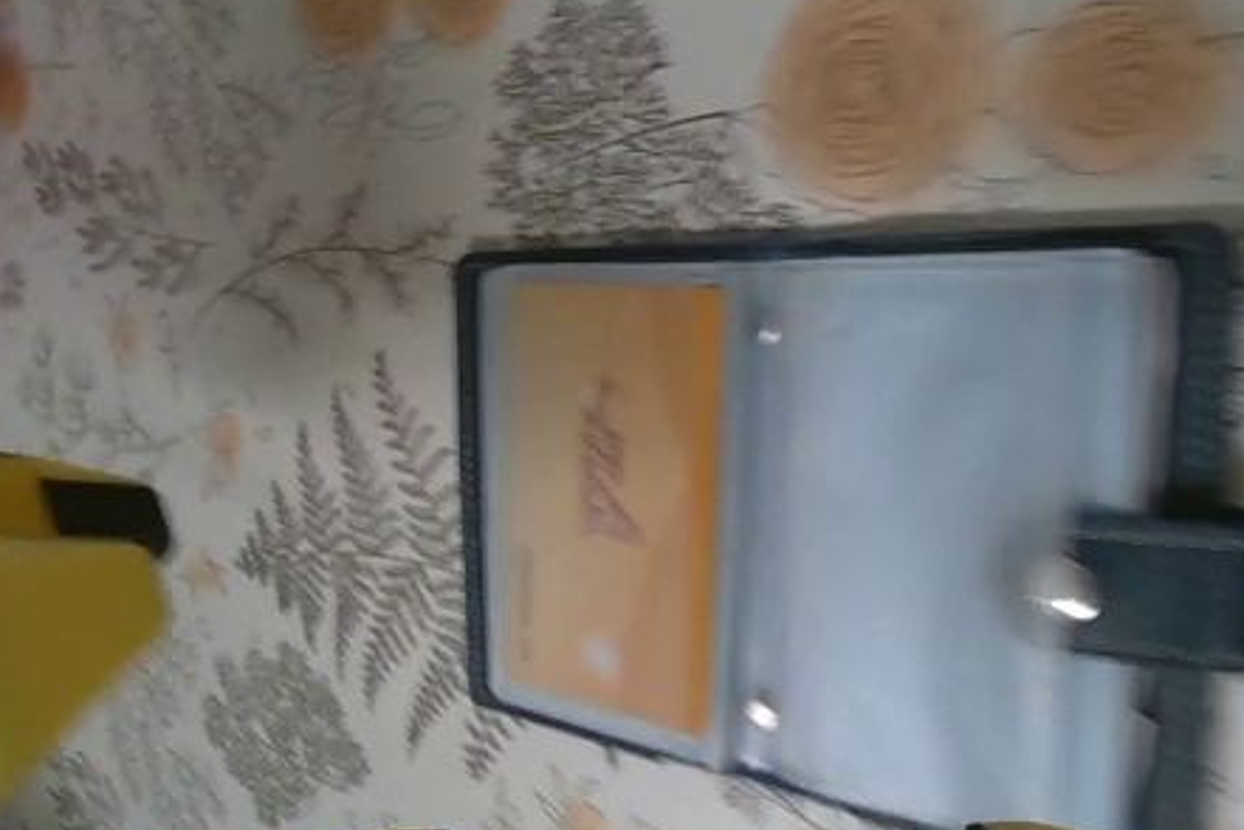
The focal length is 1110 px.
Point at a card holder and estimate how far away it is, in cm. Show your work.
Position in the image: (777, 472)
Edges: (842, 238), (852, 806)
Apparent size = sqrt((852 - 842)^2 + (806 - 238)^2) = 568 px
Real size: about 10.0 cm
Distance from the camera = focal length * real size / apparent size = 1110 * 10.0 / 568 = 19.5 cm
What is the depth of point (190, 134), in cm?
30.7
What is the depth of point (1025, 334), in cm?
16.9
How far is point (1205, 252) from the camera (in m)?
0.161
